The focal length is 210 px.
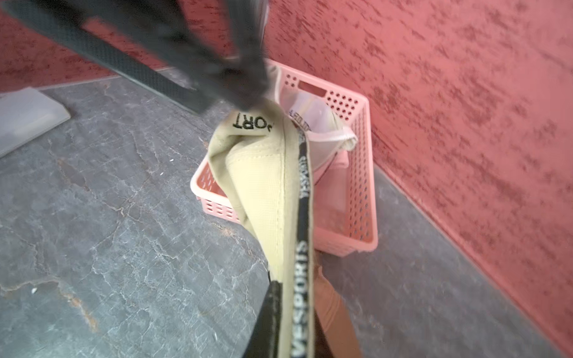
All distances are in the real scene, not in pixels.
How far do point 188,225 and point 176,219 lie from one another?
0.020 metres

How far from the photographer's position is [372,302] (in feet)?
1.065

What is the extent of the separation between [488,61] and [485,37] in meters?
0.031

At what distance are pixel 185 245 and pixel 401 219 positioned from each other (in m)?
0.390

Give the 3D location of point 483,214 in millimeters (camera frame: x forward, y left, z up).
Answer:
(392, -363, -60)

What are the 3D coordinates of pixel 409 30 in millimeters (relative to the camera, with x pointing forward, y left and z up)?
(363, -215, 242)

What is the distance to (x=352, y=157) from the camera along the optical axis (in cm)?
44.0

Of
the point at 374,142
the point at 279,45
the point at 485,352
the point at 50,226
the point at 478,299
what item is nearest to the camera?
the point at 50,226

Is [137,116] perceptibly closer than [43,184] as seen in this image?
No

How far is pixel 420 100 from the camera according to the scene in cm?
39.4

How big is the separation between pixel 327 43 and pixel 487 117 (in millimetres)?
342

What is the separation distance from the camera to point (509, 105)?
1.013 ft

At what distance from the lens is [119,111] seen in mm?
391

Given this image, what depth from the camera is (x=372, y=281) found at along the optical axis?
342mm

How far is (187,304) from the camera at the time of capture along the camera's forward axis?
0.267 metres

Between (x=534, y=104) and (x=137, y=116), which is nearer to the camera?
(x=534, y=104)

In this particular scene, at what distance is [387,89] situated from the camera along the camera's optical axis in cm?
43.0

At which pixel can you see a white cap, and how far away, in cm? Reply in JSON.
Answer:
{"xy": [320, 125], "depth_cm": 43.9}

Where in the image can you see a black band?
[303, 216]
